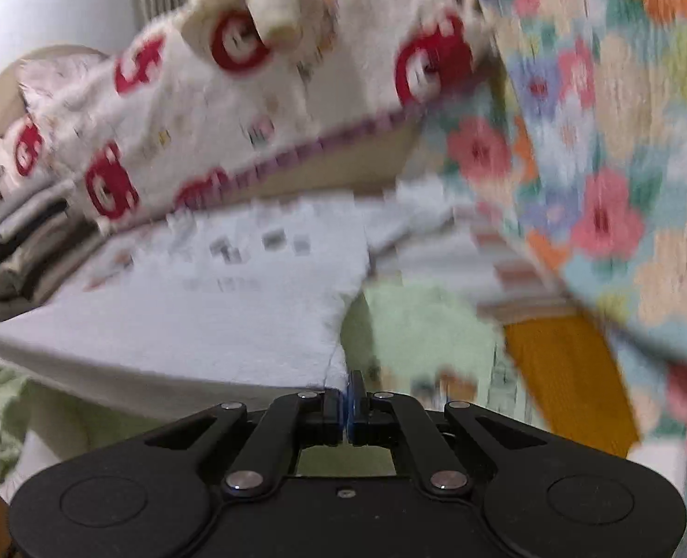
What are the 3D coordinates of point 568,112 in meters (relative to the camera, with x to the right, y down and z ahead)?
(0.409, -0.314, 0.477)

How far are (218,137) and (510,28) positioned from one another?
780mm

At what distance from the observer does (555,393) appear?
277 millimetres

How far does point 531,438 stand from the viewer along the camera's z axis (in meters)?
0.067

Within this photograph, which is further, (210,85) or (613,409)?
(210,85)

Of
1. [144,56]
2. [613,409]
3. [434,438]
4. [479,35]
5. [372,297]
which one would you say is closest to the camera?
[434,438]

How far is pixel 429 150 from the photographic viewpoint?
2.636ft

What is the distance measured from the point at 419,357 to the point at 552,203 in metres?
0.457

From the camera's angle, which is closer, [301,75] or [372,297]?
[372,297]

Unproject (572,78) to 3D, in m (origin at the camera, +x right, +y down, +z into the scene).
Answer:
(0.414, -0.376, 0.445)

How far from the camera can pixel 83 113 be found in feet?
2.574

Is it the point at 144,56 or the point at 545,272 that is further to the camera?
the point at 144,56

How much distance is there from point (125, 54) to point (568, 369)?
126.3cm

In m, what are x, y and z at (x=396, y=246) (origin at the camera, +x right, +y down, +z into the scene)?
(0.089, -0.054, 0.575)

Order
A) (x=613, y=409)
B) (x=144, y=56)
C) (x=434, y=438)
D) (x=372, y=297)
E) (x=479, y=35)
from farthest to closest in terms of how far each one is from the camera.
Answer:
(x=144, y=56)
(x=479, y=35)
(x=372, y=297)
(x=613, y=409)
(x=434, y=438)

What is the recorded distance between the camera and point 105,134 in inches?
31.67

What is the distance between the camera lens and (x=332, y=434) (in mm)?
90

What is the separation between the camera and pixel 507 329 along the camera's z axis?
36.7 centimetres

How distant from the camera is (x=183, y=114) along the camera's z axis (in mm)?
790

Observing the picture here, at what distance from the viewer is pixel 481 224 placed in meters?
0.613

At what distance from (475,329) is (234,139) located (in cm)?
77.6

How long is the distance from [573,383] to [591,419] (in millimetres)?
46

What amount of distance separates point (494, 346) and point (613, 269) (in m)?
0.214
